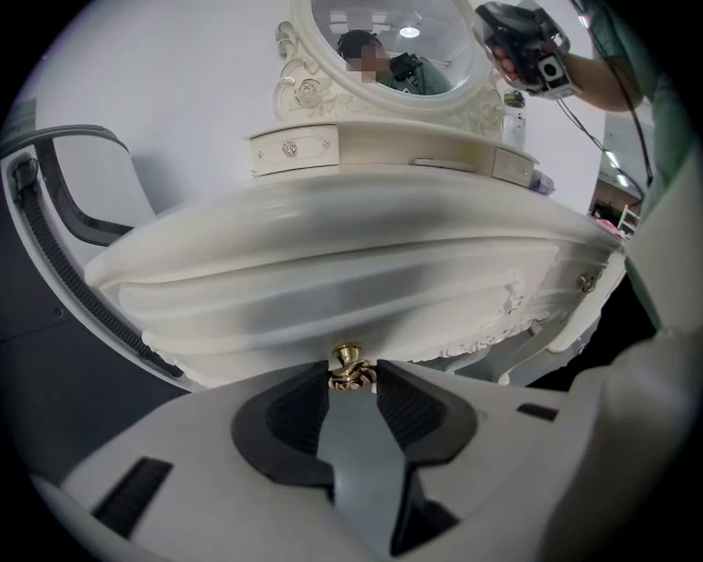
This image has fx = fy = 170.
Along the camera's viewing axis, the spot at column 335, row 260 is 9 centimetres out.
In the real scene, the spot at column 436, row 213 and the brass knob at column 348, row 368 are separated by 11 centimetres, point to point.
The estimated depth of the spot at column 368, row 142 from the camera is 32 centimetres.
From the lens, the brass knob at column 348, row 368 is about 10 centimetres away.
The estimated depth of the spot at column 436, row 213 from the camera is 8 centimetres.
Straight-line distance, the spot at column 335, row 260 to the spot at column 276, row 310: 5 centimetres.
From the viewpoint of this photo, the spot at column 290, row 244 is 8 centimetres away.
